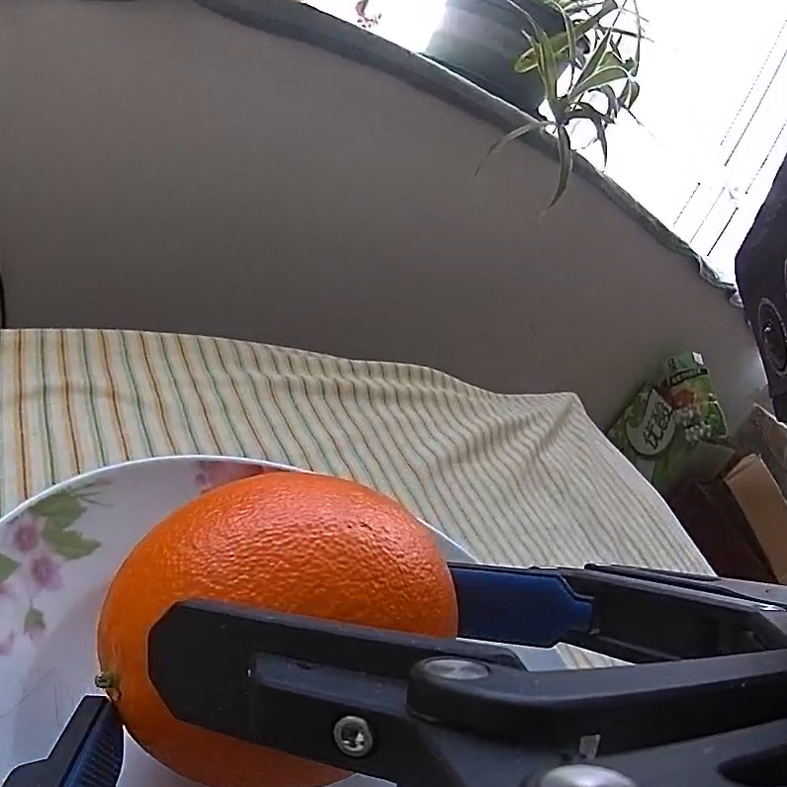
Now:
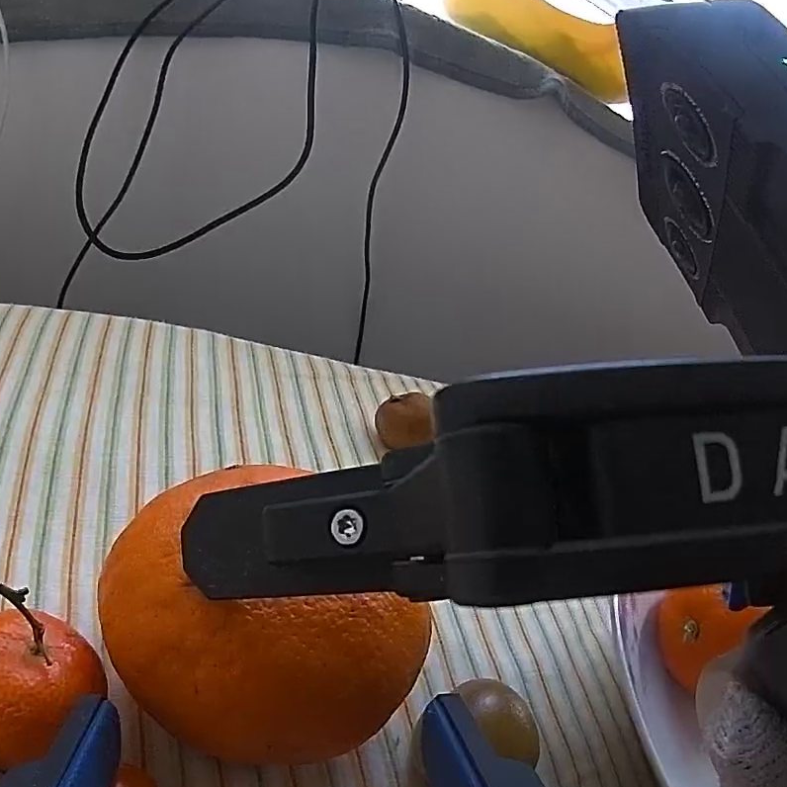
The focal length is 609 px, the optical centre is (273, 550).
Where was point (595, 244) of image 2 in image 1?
[261, 145]
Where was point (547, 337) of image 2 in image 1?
[220, 262]
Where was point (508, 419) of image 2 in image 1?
moved
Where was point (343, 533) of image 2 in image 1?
moved
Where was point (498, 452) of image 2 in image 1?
moved
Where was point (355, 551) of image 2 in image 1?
moved
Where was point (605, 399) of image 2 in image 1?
moved
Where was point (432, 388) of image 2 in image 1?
out of view
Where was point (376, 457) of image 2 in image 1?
out of view
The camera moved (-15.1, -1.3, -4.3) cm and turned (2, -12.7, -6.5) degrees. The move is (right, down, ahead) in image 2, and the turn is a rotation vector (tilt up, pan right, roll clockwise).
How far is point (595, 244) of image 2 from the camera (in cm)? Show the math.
In image 1: (261, 145)
Lens distortion: too large to triangulate
Estimated depth: about 37.7 cm
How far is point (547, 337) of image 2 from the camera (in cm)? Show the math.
In image 1: (220, 262)
Lens distortion: too large to triangulate
Estimated depth: about 44.1 cm
